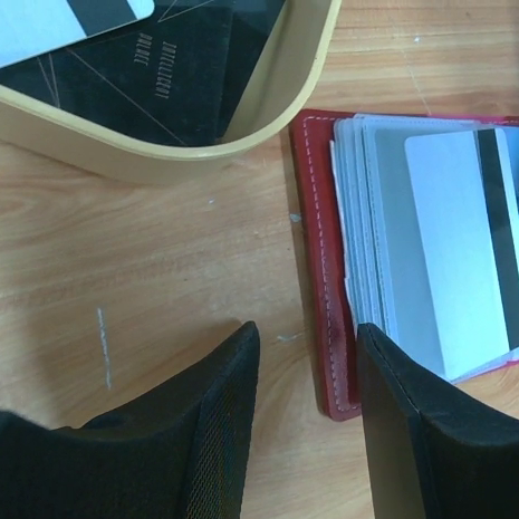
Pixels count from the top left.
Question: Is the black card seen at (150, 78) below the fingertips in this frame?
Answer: No.

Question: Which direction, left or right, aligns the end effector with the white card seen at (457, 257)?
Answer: Right.

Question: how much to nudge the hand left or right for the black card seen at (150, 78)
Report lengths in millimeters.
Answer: Roughly 39 mm left.

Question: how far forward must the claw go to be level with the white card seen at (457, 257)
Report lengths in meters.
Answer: About 0.035 m along the axis.

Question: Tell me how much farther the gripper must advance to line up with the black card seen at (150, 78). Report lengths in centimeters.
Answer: Something like 3.2 cm.

